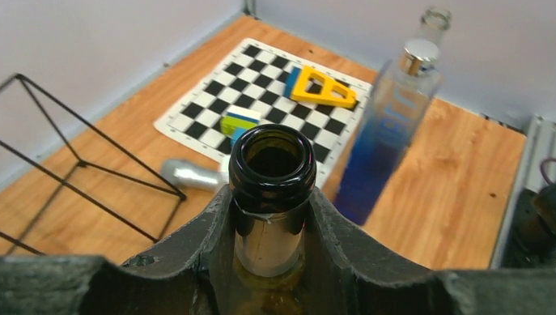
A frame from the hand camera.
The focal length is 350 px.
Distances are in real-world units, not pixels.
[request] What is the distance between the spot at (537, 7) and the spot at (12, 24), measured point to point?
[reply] 84.7 centimetres.
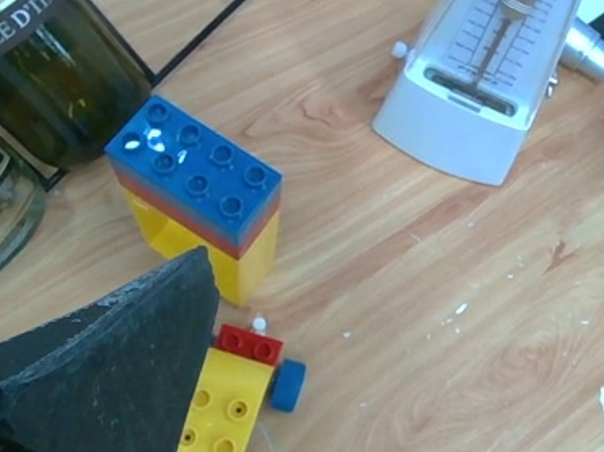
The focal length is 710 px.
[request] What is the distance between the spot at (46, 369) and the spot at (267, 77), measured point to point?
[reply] 38.4 centimetres.
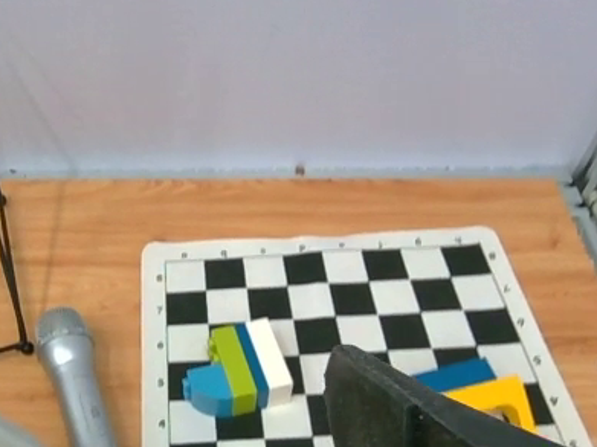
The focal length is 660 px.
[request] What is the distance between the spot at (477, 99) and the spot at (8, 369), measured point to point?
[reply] 51.6 centimetres.
